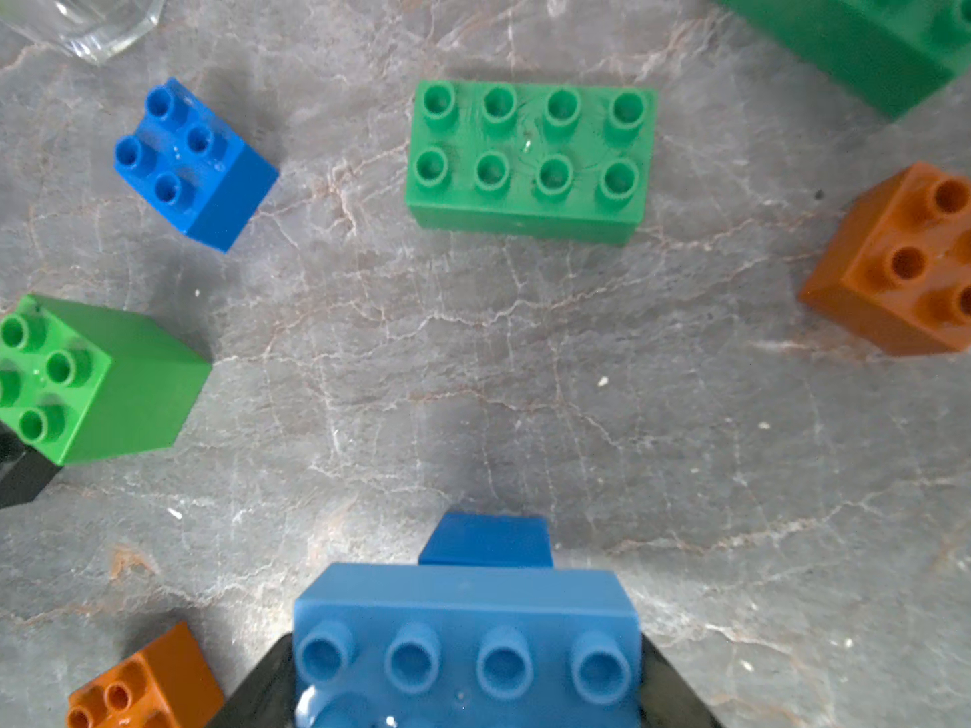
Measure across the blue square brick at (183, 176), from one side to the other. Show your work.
Real size ≈ 3.1 cm
Opposite edges: (155, 209), (228, 126)
Size in the image = √((228 - 155)² + (209 - 126)²) = 111 px
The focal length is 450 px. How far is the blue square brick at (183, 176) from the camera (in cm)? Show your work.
Distance from the camera = focal length · real size / size in the image = 450 · 3.1 / 111 = 12.6 cm
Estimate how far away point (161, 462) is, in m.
0.157
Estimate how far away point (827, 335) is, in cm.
12.7
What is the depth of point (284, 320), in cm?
14.9
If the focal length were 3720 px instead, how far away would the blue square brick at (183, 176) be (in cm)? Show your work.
Distance from the camera = focal length · real size / size in the image = 3720 · 3.1 / 111 = 103.9 cm
